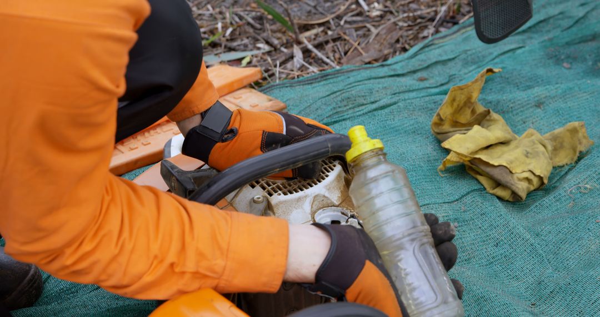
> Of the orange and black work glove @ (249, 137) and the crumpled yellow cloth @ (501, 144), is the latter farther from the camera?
yep
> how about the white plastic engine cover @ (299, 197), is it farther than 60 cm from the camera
yep
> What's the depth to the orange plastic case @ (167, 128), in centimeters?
140.8 cm
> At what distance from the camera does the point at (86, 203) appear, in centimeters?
79.6 cm
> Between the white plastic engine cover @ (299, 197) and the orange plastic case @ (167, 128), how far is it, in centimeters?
46.6 cm
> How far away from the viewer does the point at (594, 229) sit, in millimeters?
1189 mm
